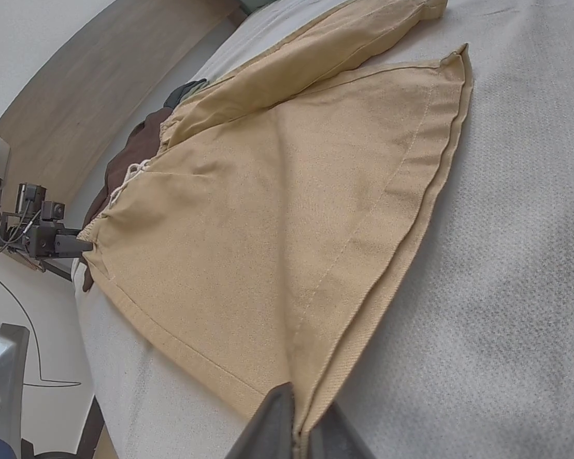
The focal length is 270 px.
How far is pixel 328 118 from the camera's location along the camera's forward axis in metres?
0.188

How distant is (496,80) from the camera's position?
0.383 ft

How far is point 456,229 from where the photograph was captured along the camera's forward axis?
0.313ft

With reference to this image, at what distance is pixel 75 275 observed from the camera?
0.665 metres

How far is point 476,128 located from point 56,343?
4.372ft

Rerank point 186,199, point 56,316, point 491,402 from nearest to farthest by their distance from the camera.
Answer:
point 491,402
point 186,199
point 56,316

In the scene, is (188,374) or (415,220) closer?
(415,220)

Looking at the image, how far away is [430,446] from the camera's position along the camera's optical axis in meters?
0.063

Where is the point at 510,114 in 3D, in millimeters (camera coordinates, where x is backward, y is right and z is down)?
(-102, 109, -59)

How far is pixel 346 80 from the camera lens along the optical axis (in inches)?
8.43

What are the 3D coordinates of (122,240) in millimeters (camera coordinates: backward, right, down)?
(-302, -203, 11)

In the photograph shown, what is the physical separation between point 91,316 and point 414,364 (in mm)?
467

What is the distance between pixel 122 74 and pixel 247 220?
1.088 meters

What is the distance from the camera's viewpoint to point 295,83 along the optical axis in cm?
25.3

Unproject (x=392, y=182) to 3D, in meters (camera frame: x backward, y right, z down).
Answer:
(-0.120, 0.049, -0.022)

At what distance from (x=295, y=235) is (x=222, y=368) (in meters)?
0.081

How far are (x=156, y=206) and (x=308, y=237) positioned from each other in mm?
221

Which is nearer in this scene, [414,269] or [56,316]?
[414,269]

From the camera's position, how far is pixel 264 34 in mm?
582

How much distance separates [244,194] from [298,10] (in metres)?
0.628

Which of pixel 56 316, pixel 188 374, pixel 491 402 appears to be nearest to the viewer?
pixel 491 402

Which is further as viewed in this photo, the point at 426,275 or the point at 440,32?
the point at 440,32

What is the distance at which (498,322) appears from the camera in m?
0.070
